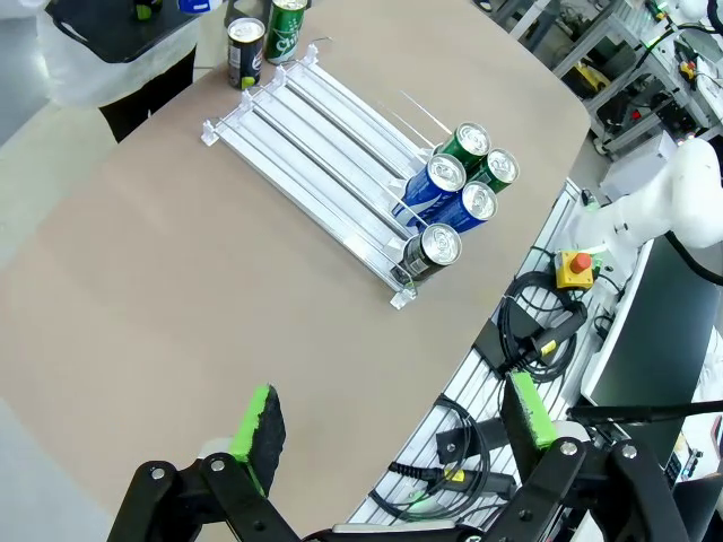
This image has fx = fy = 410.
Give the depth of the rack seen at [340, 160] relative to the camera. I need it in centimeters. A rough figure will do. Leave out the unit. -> 59
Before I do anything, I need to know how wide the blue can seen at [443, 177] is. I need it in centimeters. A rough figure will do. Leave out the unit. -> 5
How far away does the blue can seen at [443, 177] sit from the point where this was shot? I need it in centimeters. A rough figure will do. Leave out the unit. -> 48
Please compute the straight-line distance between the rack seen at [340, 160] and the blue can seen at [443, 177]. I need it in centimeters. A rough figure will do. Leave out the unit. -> 18
